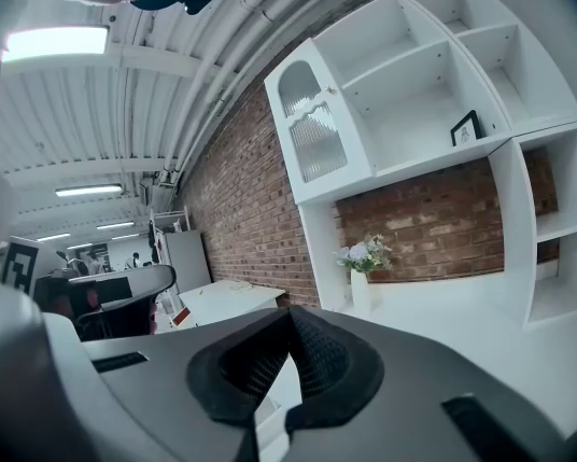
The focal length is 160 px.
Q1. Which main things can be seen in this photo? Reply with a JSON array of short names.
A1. ["white shelving unit", "cabinet door with glass panes", "vase of flowers", "small framed picture", "brick wall", "ceiling lights", "ceiling pipes", "white table", "black gripper"]

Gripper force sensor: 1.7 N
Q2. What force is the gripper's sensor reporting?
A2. The gripper's force sensor reports 1.7 N.

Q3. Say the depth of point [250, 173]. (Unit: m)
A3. about 1.28 metres

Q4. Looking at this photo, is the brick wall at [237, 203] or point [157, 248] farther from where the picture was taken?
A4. point [157, 248]

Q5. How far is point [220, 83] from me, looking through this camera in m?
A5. about 1.01 metres

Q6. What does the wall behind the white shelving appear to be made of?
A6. It appears to be made of brick.

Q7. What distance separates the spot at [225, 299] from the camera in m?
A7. about 1.22 metres

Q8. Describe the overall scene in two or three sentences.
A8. A wide-angle view shows an indoor workspace with white furniture standing against a wall, including open shelves decorated with flowers and a small framed picture. Pipes and bright strip lights run along the white ceiling, and more equipment can be seen in the background on the left. Dark gripper parts fill the bottom of the view.

